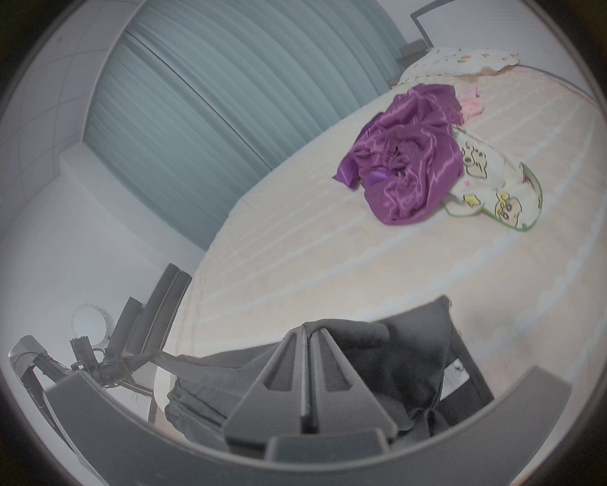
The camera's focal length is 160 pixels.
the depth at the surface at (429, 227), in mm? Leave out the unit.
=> 174
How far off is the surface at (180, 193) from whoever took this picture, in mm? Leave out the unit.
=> 1610
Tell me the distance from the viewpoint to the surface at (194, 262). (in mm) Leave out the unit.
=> 2088
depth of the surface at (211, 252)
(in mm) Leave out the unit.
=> 834
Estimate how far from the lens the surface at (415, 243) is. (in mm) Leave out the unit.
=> 176
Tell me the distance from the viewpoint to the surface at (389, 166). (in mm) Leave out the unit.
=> 229
